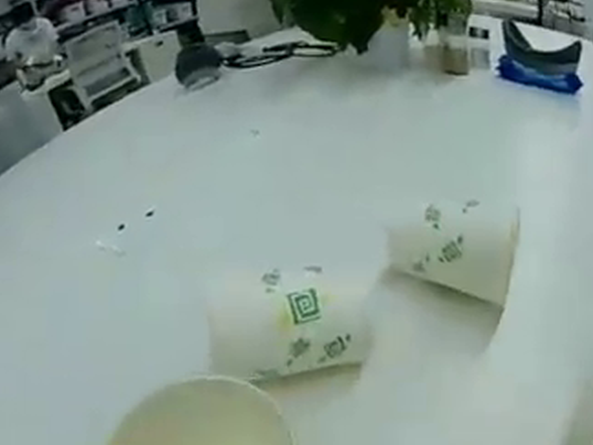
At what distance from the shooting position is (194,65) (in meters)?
0.832

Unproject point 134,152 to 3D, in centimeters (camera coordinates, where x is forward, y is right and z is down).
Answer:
(59.1, -25.9, -12.2)

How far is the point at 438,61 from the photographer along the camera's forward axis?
71.9cm

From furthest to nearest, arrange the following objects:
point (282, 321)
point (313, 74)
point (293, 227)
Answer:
point (313, 74), point (293, 227), point (282, 321)

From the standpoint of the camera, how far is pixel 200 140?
569mm

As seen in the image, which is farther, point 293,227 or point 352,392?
point 293,227

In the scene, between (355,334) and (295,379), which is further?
(295,379)

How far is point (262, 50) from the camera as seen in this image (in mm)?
1024

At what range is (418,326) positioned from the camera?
0.246 m

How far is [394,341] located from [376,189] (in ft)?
0.595

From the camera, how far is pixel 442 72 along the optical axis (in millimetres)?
706

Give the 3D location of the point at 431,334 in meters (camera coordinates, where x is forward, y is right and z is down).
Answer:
(0.239, 0.091, 0.071)

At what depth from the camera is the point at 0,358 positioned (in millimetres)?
272

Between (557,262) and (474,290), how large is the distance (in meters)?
0.115

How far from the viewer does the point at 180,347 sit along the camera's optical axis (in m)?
0.259

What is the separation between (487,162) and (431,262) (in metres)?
0.235

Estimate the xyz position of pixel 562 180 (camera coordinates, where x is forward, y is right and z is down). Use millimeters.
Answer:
(365, 301, -62)

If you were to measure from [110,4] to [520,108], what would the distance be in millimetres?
5528

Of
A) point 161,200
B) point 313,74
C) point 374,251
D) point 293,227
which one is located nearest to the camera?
point 374,251

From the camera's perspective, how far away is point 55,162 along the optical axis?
67.4 centimetres

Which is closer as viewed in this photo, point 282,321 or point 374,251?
point 282,321

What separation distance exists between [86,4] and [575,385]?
588.6 centimetres

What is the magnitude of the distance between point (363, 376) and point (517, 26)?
0.811 meters
